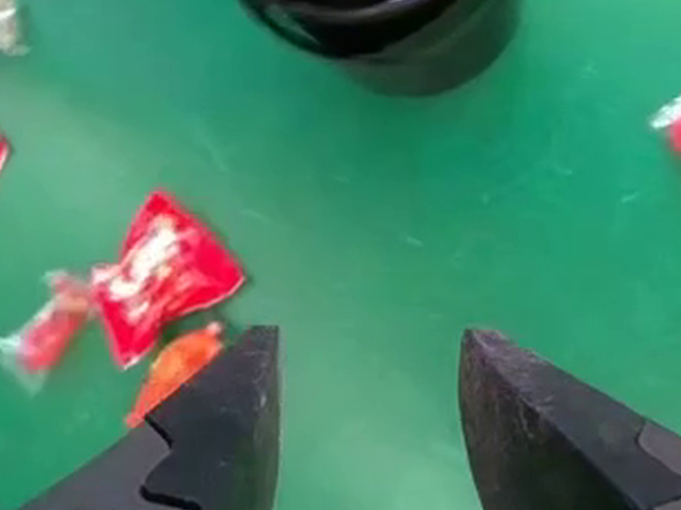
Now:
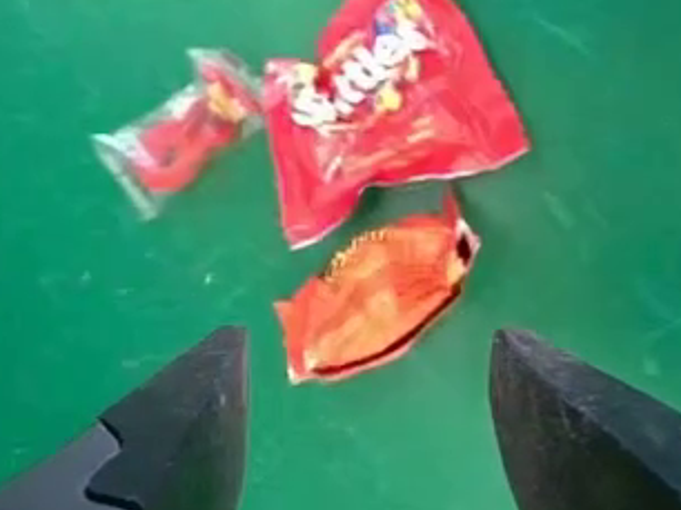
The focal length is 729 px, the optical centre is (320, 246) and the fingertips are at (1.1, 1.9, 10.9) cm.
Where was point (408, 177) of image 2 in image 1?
[183, 310]
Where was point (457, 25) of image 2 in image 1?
[194, 223]
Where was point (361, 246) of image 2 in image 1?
[165, 355]
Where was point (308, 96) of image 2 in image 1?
[118, 282]
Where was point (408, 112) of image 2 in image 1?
[175, 275]
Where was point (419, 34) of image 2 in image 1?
[174, 232]
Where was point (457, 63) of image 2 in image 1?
[197, 243]
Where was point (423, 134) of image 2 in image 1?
[186, 284]
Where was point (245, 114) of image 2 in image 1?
[87, 305]
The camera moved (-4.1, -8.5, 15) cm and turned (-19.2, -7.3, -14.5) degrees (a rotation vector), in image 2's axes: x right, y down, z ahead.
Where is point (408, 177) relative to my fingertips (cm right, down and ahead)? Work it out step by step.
Match in image 1: (183, 310)
Lens distortion: small
Without the rotation = (183, 310) rotated by (19.2, 7.3, 14.5) degrees = (294, 39)
Parallax in y = 39 - 177 = -138 px
Pixels from centre = 39 - 246 = -207 px
Depth = (focal length * move down - pixels from centre * move ahead) / parallax = (729 * (-8.5) - (-207) * 15) / (-138) = (-6196.5 - (-3105)) / (-138) = -3091.5 / (-138) = 22.4 cm
Right of the camera = (x - centre x) * depth / focal length = (408 - 320) * 22.4 / 729 = 2.7 cm
Down from the camera = (y - centre y) * depth / focal length = (177 - 246) * 22.4 / 729 = -2.1 cm
Offset = (right, down, depth) - fingertips = (2.7, -2.1, 22.4) - (1.1, 1.9, 10.9) = (1.6, -4.0, 11.5) cm
Between the fingers? no
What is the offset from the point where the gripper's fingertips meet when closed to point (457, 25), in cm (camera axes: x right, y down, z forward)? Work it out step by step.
Match in image 1: (194, 223)
Lens distortion: small
Without the rotation = (194, 223) rotated by (19.2, 7.3, 14.5) degrees = (325, -51)
Parallax in x = 325 - 457 = -132 px
Pixels from centre = 325 - 320 = 5 px
Depth = (focal length * move right - pixels from centre * move ahead) / parallax = (729 * (-4.1) - 5 * 15) / (-132) = (-2988.9 - 75) / (-132) = -3063.9 / (-132) = 23.2 cm
Right of the camera = (x - centre x) * depth / focal length = (457 - 320) * 23.2 / 729 = 4.4 cm
Down from the camera = (y - centre y) * depth / focal length = (25 - 246) * 23.2 / 729 = -7.0 cm
Offset = (right, down, depth) - fingertips = (4.4, -7.0, 23.2) - (1.1, 1.9, 10.9) = (3.3, -8.9, 12.3) cm
Between the fingers? no
